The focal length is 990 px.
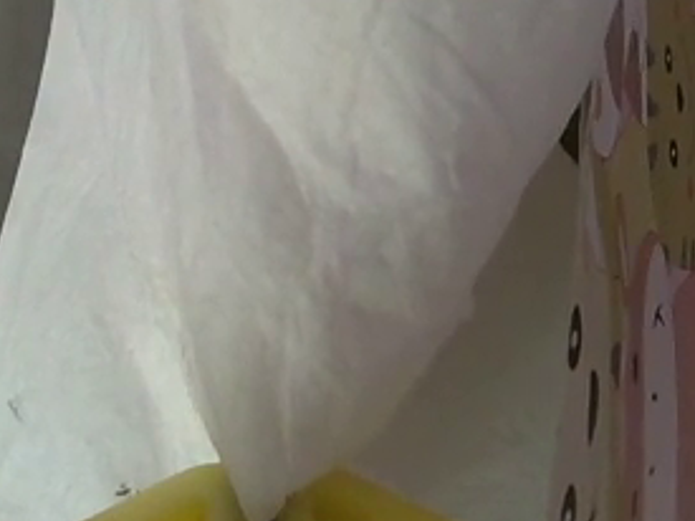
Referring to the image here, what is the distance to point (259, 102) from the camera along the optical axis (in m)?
0.08

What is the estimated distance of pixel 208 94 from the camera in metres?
0.08

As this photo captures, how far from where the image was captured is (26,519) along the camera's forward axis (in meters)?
0.12

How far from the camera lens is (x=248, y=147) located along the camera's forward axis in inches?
3.05

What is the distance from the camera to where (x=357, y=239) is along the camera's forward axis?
0.254 ft

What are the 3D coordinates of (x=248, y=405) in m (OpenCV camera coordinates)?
(-0.008, 0.011, 0.080)

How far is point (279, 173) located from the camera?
77 mm

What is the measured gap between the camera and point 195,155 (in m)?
0.08

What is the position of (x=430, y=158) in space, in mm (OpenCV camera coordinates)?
(6, -8, 76)

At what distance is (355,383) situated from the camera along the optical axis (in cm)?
8.0

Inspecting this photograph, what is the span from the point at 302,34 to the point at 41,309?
55mm

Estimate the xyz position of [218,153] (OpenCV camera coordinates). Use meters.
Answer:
(-0.010, -0.009, 0.078)

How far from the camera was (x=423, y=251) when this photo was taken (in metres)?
0.08
